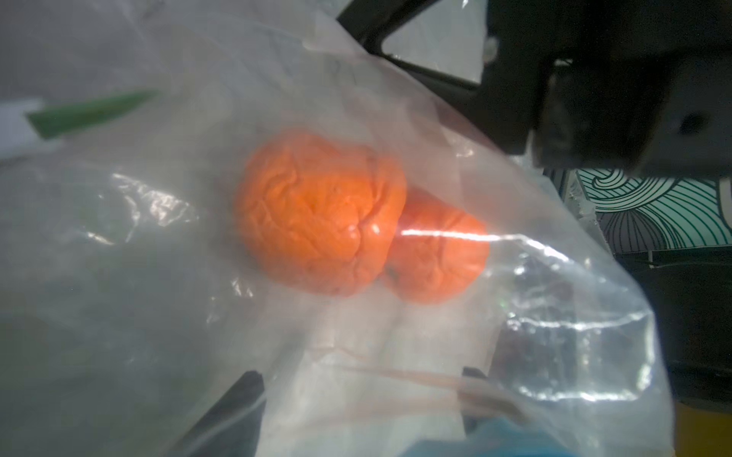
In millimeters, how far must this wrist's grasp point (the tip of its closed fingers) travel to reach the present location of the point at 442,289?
58

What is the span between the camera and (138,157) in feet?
0.349

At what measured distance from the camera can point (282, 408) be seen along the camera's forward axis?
0.127 metres

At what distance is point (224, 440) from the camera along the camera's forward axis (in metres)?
0.066

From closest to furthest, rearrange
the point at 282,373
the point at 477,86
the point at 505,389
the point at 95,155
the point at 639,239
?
the point at 477,86, the point at 95,155, the point at 282,373, the point at 505,389, the point at 639,239

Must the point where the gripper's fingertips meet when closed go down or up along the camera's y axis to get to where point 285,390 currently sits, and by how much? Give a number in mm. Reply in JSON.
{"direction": "down", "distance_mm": 24}

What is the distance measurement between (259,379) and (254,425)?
0.013 meters

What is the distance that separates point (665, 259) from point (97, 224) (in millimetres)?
751

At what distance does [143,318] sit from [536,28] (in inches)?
6.03

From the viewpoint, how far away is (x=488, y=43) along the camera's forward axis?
6.5cm

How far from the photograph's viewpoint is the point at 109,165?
0.101m

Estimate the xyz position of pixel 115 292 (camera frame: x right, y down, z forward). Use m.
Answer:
(-0.095, 0.022, 0.099)

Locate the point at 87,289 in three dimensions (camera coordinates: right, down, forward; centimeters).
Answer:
(-10.1, 2.0, 9.4)

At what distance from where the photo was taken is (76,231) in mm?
94

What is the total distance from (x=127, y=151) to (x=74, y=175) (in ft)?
0.060

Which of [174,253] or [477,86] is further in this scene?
[174,253]

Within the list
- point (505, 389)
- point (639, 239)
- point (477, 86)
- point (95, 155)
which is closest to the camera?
point (477, 86)

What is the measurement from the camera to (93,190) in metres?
0.098

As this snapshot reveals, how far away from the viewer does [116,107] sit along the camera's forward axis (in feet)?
0.342

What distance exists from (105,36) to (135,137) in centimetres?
4.0

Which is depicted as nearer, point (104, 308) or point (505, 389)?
point (104, 308)

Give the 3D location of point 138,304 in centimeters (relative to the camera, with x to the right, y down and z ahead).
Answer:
(-8.9, 2.7, 10.2)

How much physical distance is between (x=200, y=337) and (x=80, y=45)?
0.120 m

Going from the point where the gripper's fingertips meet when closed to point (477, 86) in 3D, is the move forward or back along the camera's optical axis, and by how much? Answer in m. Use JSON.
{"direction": "back", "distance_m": 0.018}

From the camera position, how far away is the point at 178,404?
0.340 feet

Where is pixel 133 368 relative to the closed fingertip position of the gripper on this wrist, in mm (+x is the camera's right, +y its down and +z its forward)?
(-88, -1, 3)
